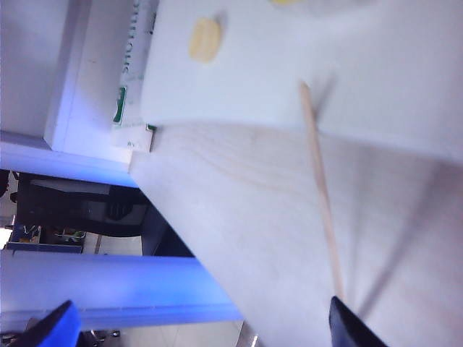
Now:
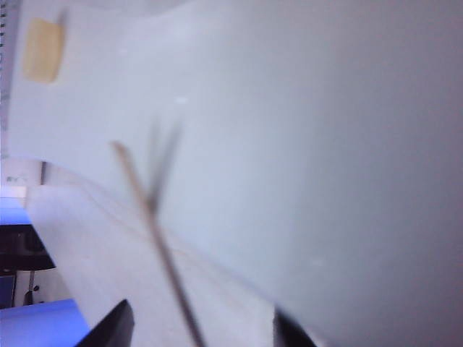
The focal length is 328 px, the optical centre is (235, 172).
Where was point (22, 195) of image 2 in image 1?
[128, 161]
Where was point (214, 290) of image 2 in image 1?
[317, 207]
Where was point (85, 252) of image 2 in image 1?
[194, 199]
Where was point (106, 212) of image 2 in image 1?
[218, 166]
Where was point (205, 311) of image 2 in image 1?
[308, 222]
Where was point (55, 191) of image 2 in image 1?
[164, 156]
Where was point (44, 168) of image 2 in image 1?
[153, 140]
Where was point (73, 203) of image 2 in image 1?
[184, 163]
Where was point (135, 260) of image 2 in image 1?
[245, 198]
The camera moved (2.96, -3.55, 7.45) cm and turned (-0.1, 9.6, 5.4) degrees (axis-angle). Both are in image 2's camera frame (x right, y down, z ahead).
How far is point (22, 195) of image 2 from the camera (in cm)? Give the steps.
Same point in image 1: (128, 161)
Lens distortion: small
Corrected for the turn = (128, 161) rotated by (0.1, -9.6, -5.4) degrees = (62, 173)
Disparity in x = 62 − 22 = 40 px
Pixels from centre = 62 − 235 = -173 px
Depth = (focal length × move right − pixels from centre × move ahead) ÷ disparity = (328 × 2.96 − (-173) × 7.45) ÷ 40 = (970.88 − (-1288.85)) ÷ 40 = 2259.73 ÷ 40 = 56.5 cm
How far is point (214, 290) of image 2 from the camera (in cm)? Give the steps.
Same point in image 1: (317, 207)
Lens distortion: small
Corrected for the turn = (317, 207) rotated by (0.1, -9.6, -5.4) degrees = (263, 200)
Disparity in y = 200 − 290 = -90 px
Pixels from centre = 200 − 172 = 28 px
Depth = (focal length × move down − pixels from centre × move ahead) ÷ disparity = (328 × (-3.55) − 28 × 7.45) ÷ (-90) = (-1164.4 − 208.6) ÷ (-90) = -1373 ÷ (-90) = 15.3 cm
